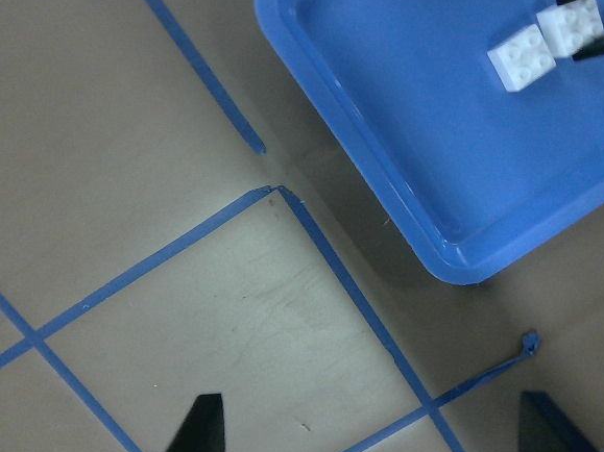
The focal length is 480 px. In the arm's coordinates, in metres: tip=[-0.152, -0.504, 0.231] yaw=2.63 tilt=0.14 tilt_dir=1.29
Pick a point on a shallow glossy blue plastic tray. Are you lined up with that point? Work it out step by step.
Shallow glossy blue plastic tray: at (481, 170)
Going straight down, the gripper lands at: (342, 227)
Offset right in the image ≈ 0.111 m
Offset up in the image ≈ 0.044 m
Image right, in the arm's axes = (cos(yaw), sin(yaw)) = (cos(2.63), sin(2.63)) = (-0.872, 0.490)
Image up, in the arm's axes = (-sin(yaw), cos(yaw)) = (-0.490, -0.872)
Move = offset right × image right + offset up × image up = 0.111 × (-0.872, 0.490) + 0.044 × (-0.490, -0.872) = (-0.118, 0.016) m
New position = tip + move = (-0.152, -0.504) + (-0.118, 0.016) = (-0.270, -0.488) m
Length of the move = √((-0.118)² + 0.016²) = 0.119 m
Lined up (within 0.02 m)? 0.119 ≥ 0.02, so no
